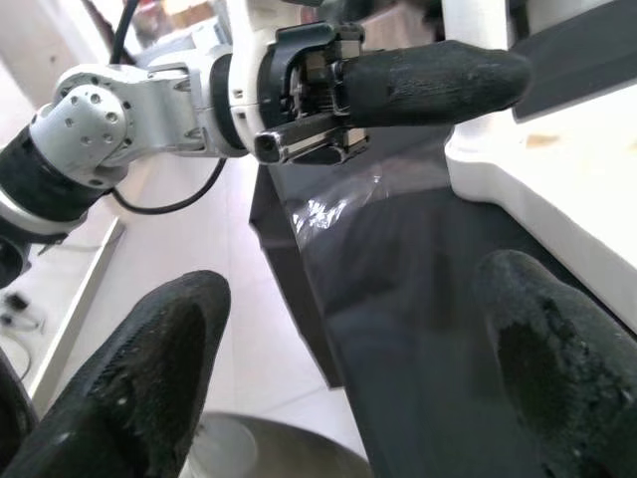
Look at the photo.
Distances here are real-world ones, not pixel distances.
distance the spot at pixel (x=563, y=338) to the spot at pixel (x=418, y=258): 0.198 m
distance the spot at pixel (x=565, y=422) to the spot at pixel (x=395, y=366): 0.147 m
distance the spot at pixel (x=206, y=150) to the spot at pixel (x=37, y=119): 0.098 m
camera-to-spot at pixel (x=563, y=338) distance: 0.066 m
